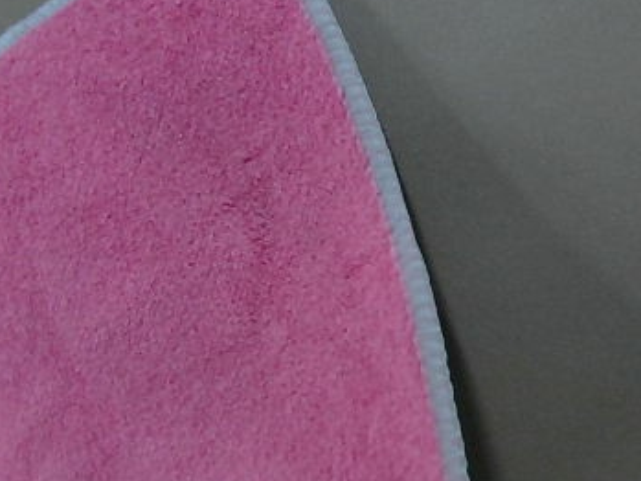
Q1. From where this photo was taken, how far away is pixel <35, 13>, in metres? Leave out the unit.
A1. 0.280

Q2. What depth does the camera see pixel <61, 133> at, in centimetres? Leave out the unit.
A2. 27.0

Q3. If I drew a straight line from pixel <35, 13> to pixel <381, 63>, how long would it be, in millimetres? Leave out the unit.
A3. 116

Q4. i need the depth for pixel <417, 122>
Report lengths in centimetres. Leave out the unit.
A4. 23.0

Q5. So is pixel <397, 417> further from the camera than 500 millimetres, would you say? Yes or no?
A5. no

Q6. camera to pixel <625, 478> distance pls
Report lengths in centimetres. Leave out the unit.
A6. 20.0

